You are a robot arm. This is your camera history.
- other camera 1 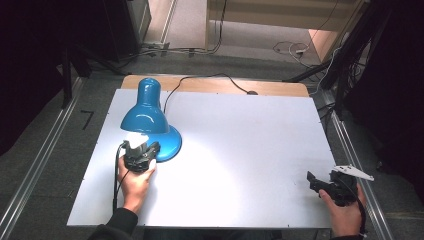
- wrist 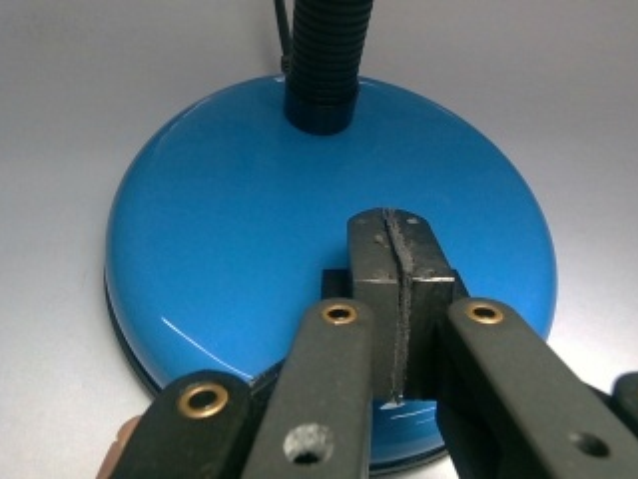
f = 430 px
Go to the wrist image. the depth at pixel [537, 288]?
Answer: About 124 mm.
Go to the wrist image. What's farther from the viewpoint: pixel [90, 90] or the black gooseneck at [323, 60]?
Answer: Pixel [90, 90].
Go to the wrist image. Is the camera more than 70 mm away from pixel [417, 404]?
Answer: Yes.
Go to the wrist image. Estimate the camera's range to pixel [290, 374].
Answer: About 60 mm.
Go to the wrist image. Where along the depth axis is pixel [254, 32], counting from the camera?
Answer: About 225 mm.
